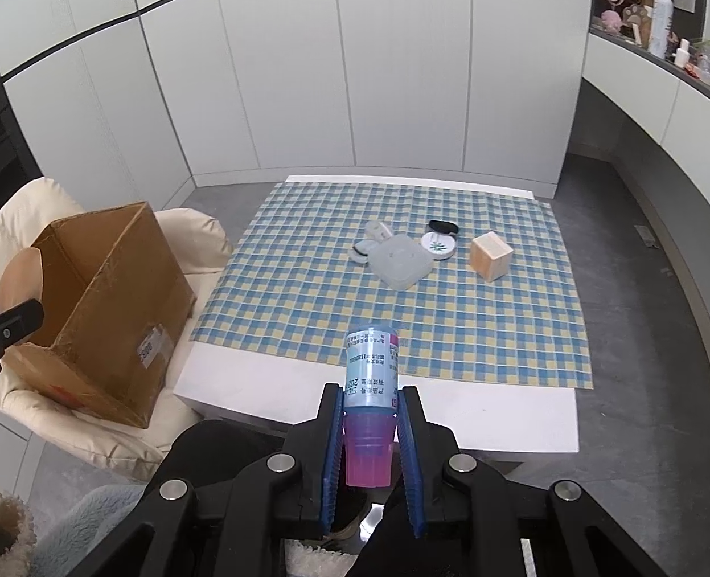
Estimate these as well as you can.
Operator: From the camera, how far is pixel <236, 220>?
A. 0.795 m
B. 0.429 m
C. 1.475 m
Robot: C
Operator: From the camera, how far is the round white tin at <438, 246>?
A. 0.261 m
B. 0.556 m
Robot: B
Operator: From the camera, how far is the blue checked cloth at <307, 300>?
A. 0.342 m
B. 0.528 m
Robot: B
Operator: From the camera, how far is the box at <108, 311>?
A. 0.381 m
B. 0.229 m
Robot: A
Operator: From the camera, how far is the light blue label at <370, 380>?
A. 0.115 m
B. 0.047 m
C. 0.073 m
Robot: A
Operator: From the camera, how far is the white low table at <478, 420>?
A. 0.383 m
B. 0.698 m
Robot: A
